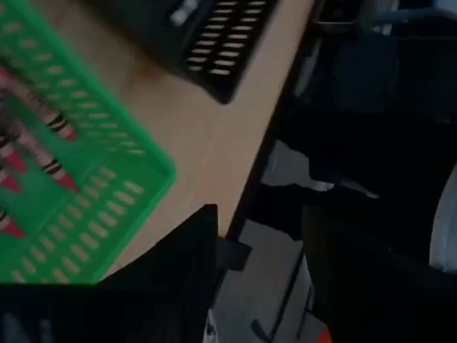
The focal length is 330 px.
the green tray at x=108, y=197 side-to-side offset relative to the gripper = Left 7.9 cm
lens-to-green tray at x=108, y=197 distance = 18.3 cm
